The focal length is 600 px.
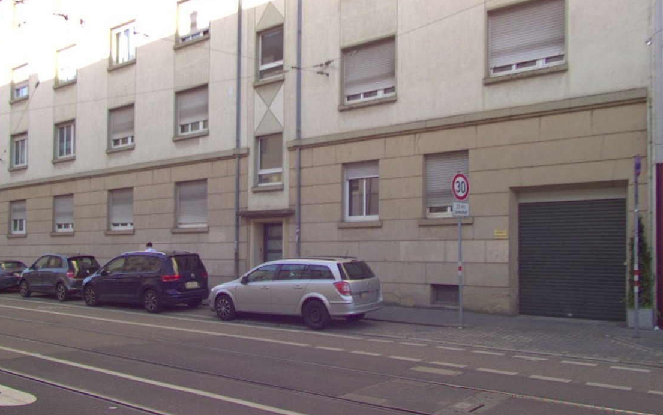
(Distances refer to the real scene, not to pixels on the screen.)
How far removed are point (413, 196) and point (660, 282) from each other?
18.6 feet

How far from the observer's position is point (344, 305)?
12432 mm

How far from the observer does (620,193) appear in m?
13.7

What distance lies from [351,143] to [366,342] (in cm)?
745

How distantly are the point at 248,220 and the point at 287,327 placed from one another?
21.1 feet

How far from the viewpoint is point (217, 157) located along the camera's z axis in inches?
785

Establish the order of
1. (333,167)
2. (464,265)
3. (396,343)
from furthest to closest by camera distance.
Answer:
(333,167)
(464,265)
(396,343)

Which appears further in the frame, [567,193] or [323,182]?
[323,182]

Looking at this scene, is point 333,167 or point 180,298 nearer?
point 180,298

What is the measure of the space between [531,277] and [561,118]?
3.54 m

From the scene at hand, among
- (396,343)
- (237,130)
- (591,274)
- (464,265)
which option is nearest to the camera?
(396,343)

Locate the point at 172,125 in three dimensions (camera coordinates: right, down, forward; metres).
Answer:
(-5.80, -2.94, 21.46)

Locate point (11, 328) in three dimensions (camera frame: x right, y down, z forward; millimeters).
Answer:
(-6184, 2256, 10823)

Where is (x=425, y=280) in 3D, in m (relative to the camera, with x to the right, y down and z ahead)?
(2.35, 1.82, 15.64)

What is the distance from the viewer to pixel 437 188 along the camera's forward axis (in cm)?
1584

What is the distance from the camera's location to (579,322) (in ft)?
44.3

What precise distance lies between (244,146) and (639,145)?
11.0 metres

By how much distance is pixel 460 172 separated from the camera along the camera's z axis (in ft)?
50.9

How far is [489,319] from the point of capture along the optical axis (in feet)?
45.8

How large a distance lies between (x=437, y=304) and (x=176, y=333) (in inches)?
284

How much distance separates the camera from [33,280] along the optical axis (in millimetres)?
19477

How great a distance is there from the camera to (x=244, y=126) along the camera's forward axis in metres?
19.5

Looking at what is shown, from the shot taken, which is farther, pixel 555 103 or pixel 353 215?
pixel 353 215
